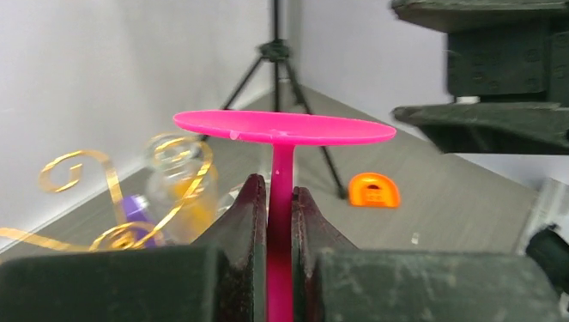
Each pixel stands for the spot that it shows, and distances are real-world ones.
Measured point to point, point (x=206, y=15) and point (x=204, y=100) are 0.210 metres apart.
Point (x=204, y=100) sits 0.930 metres from the camera.
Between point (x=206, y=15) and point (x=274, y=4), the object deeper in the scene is point (x=206, y=15).
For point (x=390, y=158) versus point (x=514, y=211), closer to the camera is point (x=514, y=211).
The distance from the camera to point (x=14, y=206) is 0.681 metres.
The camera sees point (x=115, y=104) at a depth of 0.745 metres.
